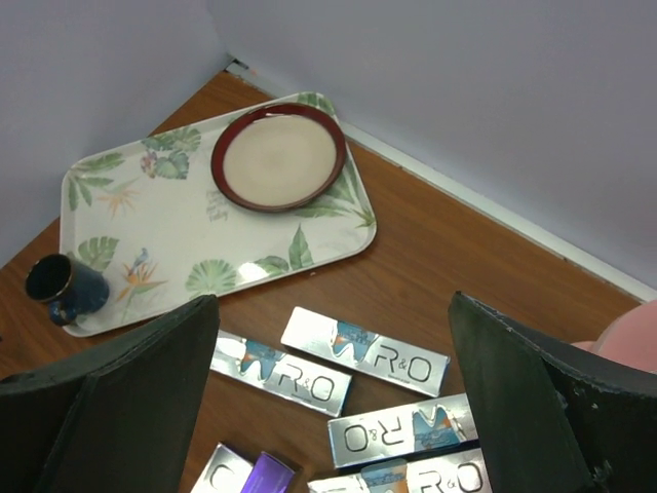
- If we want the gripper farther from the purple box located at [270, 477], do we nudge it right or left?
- Right
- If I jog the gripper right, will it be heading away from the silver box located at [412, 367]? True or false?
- False
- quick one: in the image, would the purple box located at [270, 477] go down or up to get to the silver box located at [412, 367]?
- Up
